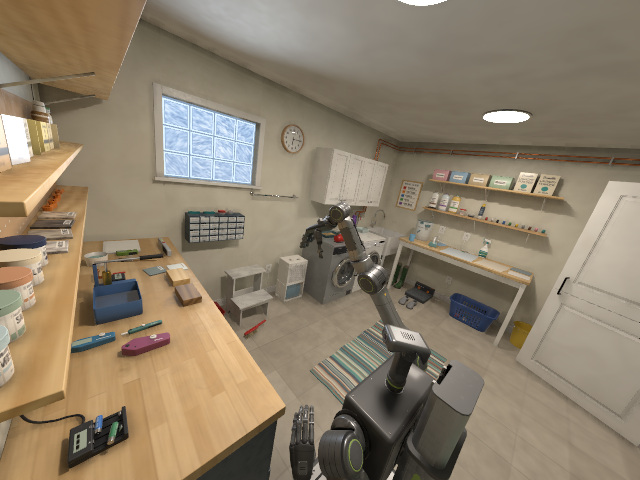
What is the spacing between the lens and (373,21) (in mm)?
1144

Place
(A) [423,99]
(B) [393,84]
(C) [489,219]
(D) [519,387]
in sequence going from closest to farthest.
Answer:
(B) [393,84]
(A) [423,99]
(D) [519,387]
(C) [489,219]

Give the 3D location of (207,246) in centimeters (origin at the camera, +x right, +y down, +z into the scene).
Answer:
(-115.6, 6.7, 230.4)

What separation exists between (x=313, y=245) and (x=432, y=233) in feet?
7.014

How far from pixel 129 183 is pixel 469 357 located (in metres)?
3.677

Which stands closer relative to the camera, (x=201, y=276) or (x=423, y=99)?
(x=423, y=99)

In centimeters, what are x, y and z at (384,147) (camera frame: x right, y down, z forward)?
(108.5, -155.6, 377.2)

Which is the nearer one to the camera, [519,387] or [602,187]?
[519,387]

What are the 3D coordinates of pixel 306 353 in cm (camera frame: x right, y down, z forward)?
(-13.0, 109.2, 215.8)

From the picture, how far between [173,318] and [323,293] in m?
2.046

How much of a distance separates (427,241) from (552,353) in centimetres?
188.0

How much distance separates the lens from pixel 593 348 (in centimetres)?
204.0

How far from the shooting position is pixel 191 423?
0.665 m

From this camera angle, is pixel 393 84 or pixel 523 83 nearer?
pixel 523 83

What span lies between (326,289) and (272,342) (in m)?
0.963

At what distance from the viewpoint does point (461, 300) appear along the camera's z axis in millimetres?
3423

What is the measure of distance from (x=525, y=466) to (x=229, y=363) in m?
2.167

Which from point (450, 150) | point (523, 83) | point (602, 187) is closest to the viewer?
point (523, 83)

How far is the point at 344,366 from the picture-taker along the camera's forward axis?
2080 mm

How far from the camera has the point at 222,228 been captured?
7.237ft

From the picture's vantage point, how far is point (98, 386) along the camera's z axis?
0.719m

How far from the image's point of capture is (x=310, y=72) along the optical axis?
1870 millimetres

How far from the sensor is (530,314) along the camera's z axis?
296.9cm
